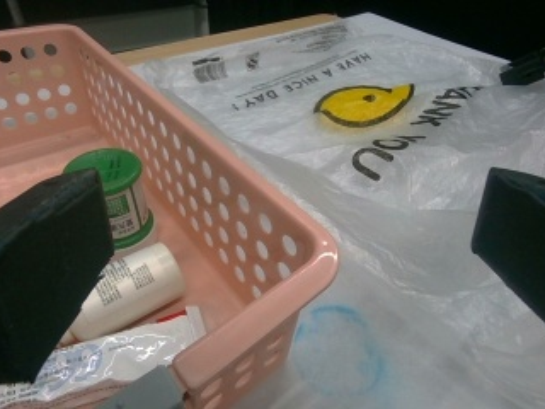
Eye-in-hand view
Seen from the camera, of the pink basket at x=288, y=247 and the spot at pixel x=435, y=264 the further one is the spot at pixel x=435, y=264.
